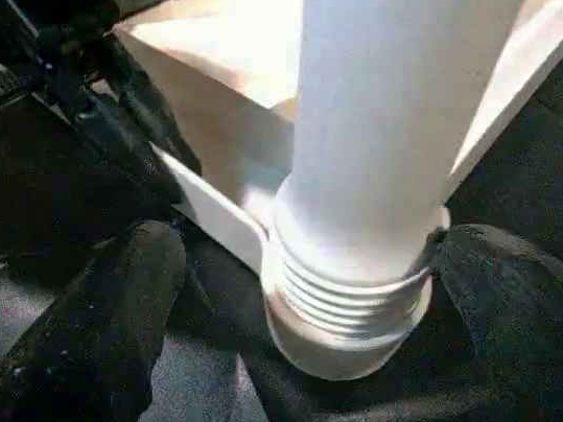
In camera coordinates, pixel (16, 118) has a depth of 26.7 centimeters.
The difference in camera distance, pixel (232, 270) minus pixel (345, 390), is 3.5 centimeters.
From the viewpoint of this photo, pixel (1, 349) is 16.9 centimeters away.
In this image, the depth of pixel (170, 341) is roughly 17.8 centimeters.
